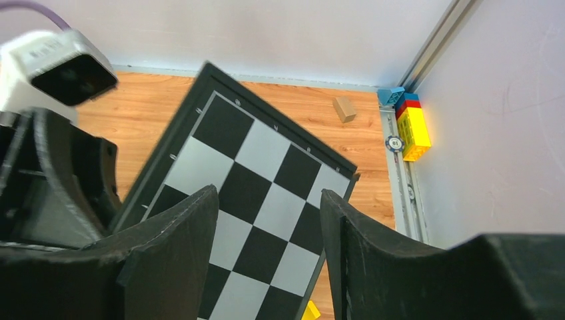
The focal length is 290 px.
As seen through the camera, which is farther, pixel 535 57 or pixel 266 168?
pixel 535 57

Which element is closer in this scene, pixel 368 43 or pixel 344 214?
pixel 344 214

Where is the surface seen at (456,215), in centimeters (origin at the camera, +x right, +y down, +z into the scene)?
(29.8, 9.7, 47.9)

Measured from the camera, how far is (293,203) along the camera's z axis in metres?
0.231

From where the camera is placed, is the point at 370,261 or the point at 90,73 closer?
the point at 370,261

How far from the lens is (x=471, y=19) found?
46.8 cm

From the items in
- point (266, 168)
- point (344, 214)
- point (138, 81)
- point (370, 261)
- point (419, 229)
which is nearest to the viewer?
point (370, 261)

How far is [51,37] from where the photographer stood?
0.606 ft

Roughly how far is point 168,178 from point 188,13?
16.93 inches

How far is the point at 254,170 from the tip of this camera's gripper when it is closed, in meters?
0.070

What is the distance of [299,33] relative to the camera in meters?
0.541

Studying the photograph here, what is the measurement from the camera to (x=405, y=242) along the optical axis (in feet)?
0.247

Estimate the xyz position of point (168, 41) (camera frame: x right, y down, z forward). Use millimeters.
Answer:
(-222, -232, 565)

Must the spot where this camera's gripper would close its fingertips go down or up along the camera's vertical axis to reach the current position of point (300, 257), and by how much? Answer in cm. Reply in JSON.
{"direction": "down", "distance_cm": 6.3}

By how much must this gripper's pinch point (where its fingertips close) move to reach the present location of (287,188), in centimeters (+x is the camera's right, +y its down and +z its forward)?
(1.2, 0.6, 8.0)

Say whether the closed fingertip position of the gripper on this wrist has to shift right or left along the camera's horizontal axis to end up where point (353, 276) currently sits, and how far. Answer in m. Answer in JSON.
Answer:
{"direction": "right", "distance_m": 0.027}

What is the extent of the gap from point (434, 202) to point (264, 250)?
1.459 feet

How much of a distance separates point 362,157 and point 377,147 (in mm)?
41

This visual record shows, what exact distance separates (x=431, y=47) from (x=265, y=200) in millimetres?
504

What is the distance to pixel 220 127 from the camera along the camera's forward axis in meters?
0.207

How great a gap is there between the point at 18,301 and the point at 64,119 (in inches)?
6.99

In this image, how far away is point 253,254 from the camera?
213 millimetres

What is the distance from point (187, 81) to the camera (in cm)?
61.5

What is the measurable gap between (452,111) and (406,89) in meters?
0.156

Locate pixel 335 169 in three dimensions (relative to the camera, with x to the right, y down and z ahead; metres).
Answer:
(0.049, 0.010, 0.254)

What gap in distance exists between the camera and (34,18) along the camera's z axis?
1.735 ft

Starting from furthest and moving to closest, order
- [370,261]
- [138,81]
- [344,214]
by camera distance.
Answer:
[138,81] > [344,214] > [370,261]
